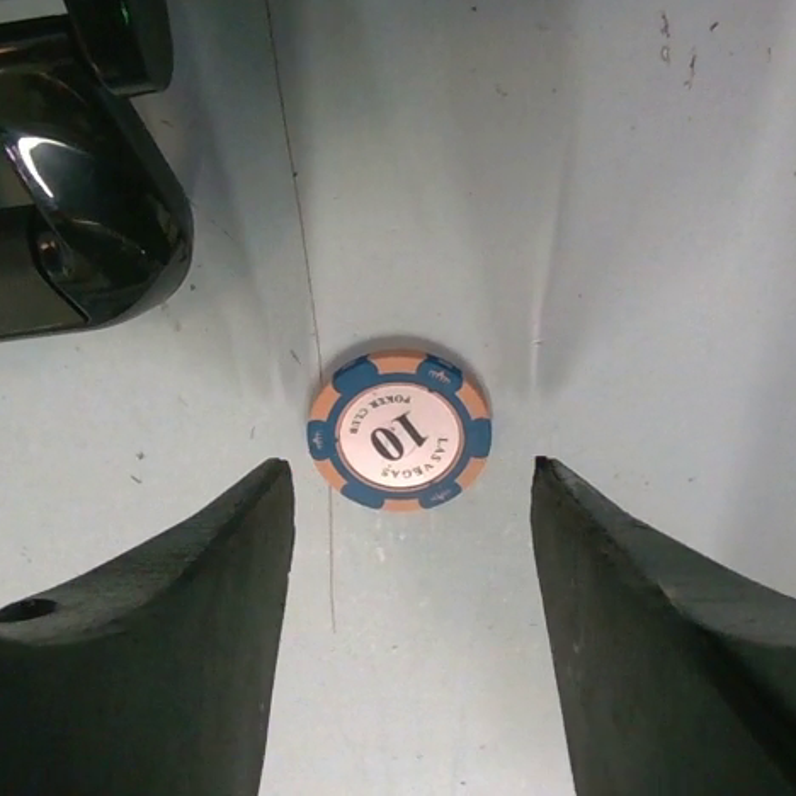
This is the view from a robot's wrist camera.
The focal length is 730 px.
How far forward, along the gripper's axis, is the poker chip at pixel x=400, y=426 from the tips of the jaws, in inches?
Ignoring sideways offset, the poker chip at pixel x=400, y=426 is ahead of the fingertips along the tool axis by 0.5 in.
